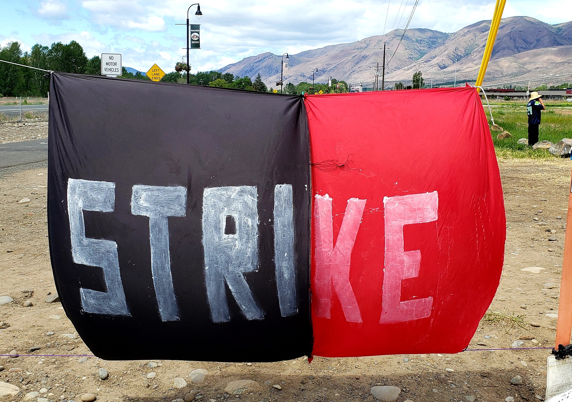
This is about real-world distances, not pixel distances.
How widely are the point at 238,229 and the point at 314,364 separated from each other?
5.14 feet

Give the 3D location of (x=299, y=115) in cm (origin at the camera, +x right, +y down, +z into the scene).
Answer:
(6, -41, 234)

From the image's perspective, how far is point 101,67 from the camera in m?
17.0

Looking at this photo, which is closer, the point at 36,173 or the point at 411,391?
the point at 411,391

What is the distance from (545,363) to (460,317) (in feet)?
4.73

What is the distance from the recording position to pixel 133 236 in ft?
7.51

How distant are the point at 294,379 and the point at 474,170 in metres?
1.79

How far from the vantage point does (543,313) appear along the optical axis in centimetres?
412

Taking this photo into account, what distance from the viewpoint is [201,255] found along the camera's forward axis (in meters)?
2.27

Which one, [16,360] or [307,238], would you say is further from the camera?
[16,360]

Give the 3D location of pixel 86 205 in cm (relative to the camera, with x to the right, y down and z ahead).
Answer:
(-94, 2, 229)

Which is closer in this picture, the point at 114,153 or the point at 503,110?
the point at 114,153

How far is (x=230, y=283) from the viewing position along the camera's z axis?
2.28 meters

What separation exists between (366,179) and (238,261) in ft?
2.32

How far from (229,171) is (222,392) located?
61.5 inches

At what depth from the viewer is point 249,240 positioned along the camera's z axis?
7.44 feet

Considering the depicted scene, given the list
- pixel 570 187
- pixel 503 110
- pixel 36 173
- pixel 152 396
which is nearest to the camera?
pixel 570 187

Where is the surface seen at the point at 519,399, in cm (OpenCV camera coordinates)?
(144, 122, 300)

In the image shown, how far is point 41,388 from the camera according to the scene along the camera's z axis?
3027 mm

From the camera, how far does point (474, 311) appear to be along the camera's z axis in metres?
2.46

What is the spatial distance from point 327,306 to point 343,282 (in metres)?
0.14

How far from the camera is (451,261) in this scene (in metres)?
2.35

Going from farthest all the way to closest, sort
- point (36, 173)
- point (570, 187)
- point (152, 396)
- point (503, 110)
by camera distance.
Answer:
point (503, 110) > point (36, 173) > point (152, 396) > point (570, 187)
